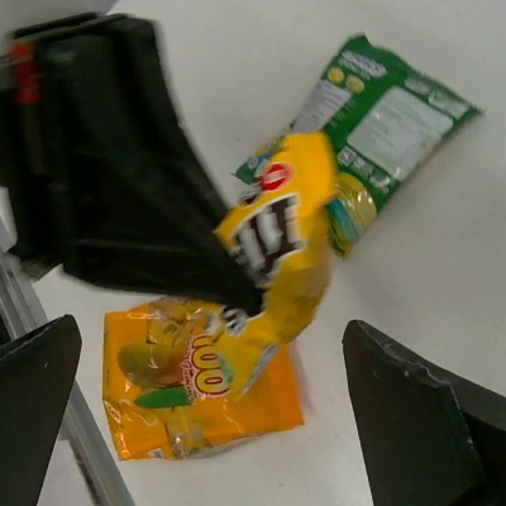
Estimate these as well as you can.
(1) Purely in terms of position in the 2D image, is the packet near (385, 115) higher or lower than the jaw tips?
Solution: higher
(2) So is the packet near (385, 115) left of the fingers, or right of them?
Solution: right
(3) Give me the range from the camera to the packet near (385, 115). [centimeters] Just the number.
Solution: 38.4
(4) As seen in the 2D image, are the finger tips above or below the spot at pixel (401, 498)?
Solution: above
